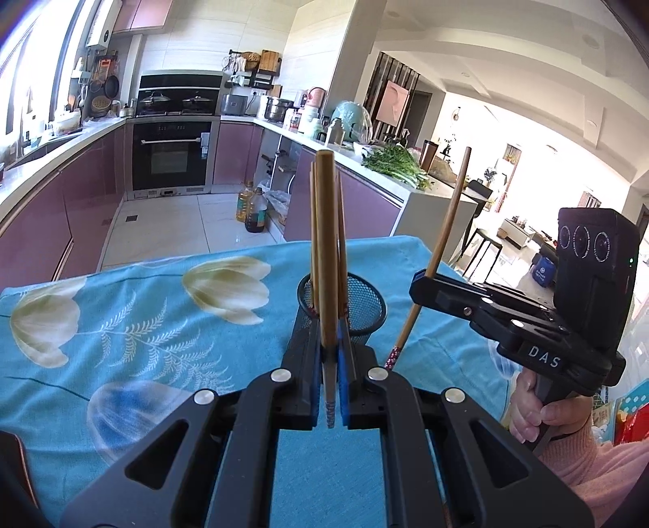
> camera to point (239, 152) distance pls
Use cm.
210 centimetres
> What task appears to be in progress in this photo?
Handling thin sticks at a mesh holder.
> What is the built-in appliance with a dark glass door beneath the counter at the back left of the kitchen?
It is an oven.
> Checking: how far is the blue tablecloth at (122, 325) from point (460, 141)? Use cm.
556 centimetres
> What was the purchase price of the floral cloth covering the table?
The photo cannot show its price.
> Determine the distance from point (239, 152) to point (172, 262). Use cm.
215 centimetres
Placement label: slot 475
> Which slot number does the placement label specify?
Slot 475.
